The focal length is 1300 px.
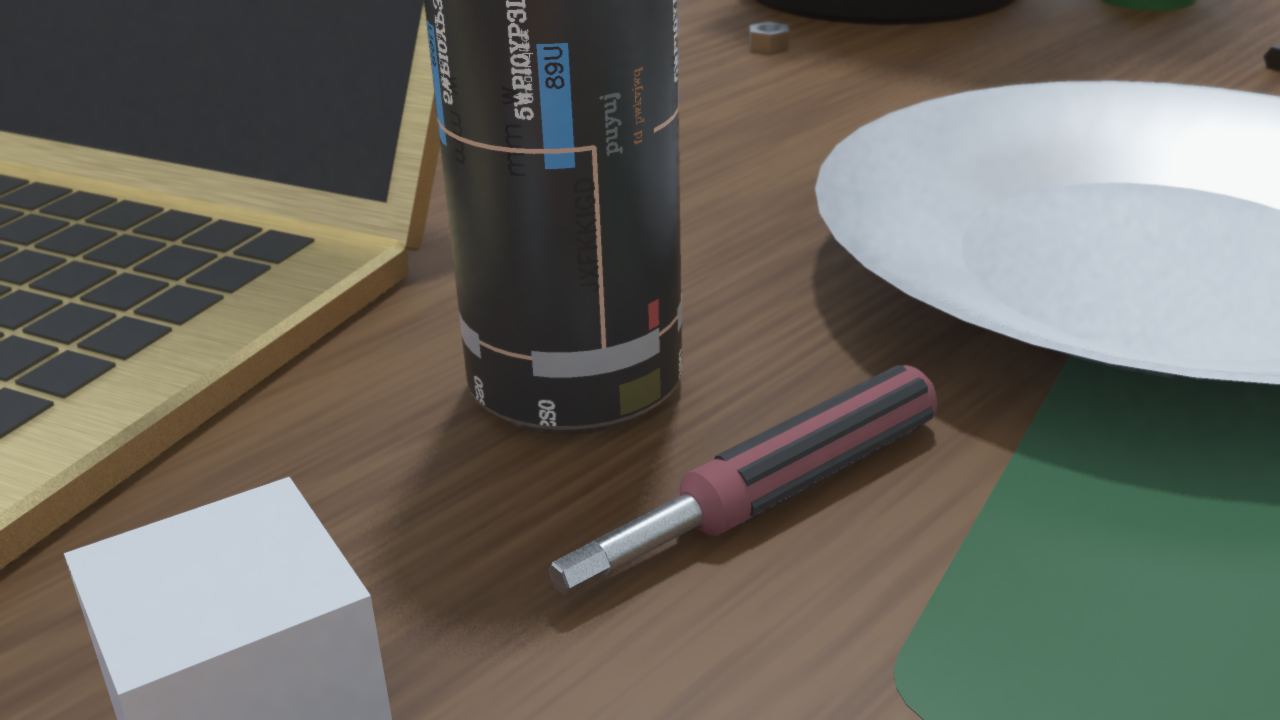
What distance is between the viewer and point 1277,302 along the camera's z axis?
341 millimetres

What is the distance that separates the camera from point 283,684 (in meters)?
0.198

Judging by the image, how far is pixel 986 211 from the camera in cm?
39.6

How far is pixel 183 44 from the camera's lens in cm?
40.5

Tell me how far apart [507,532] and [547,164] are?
7.7cm

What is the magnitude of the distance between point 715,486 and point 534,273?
0.061 m

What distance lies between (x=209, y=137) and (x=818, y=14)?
29.6 cm

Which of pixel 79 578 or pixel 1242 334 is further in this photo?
pixel 1242 334

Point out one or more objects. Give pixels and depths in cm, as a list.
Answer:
- nut (769, 38): 54.6 cm

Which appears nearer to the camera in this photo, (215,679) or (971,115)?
(215,679)

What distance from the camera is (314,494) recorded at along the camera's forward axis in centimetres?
28.7

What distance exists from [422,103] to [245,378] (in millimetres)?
98

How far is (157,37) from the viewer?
16.09 inches

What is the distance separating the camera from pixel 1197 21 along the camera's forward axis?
1.878ft

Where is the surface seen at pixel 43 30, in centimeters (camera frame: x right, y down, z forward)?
(-19.6, -10.8, 42.8)

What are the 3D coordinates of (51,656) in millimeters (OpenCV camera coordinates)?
(-111, 56, 245)

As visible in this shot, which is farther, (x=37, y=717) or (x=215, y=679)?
(x=37, y=717)

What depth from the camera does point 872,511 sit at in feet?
0.906
